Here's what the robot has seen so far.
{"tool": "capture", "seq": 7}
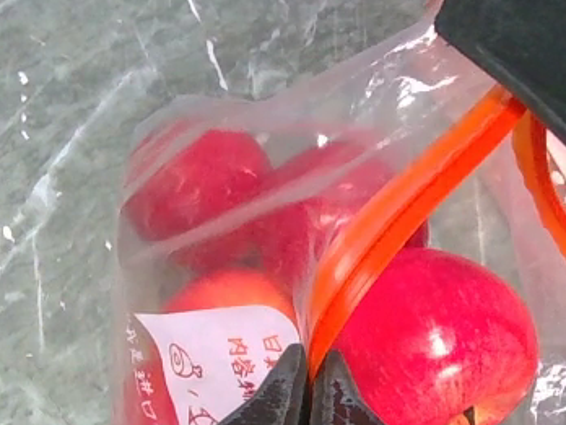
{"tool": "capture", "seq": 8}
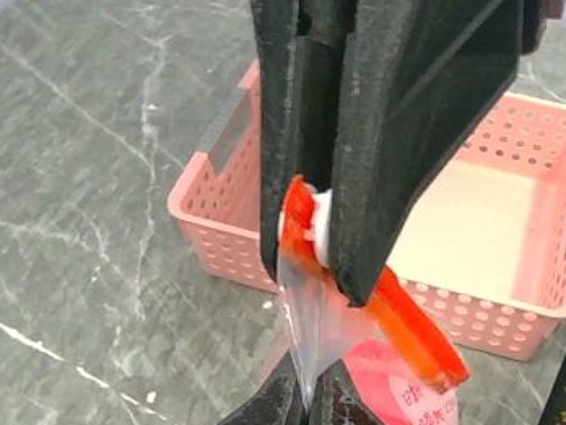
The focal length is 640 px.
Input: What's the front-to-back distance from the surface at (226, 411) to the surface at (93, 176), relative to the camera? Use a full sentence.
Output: The depth gap between the surface at (226, 411) and the farther surface at (93, 176) is 16.0 cm.
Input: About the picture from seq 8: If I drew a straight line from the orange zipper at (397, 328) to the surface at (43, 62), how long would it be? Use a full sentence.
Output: In the real scene, the orange zipper at (397, 328) and the surface at (43, 62) are separated by 67.1 cm, point to point.
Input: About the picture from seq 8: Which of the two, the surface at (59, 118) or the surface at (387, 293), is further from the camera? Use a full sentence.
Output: From the camera's viewpoint, the farther of the surface at (59, 118) and the surface at (387, 293) is the surface at (59, 118).
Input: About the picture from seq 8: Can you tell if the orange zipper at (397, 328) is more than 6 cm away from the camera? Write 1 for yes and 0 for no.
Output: 1
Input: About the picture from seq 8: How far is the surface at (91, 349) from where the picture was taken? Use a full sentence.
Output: In camera coordinates, the surface at (91, 349) has a depth of 49.0 cm.
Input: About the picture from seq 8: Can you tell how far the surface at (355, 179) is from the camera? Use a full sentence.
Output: The surface at (355, 179) sits 11.7 cm from the camera.
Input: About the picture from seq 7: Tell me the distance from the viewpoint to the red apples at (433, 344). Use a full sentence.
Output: The estimated depth of the red apples at (433, 344) from the camera is 18.9 cm.
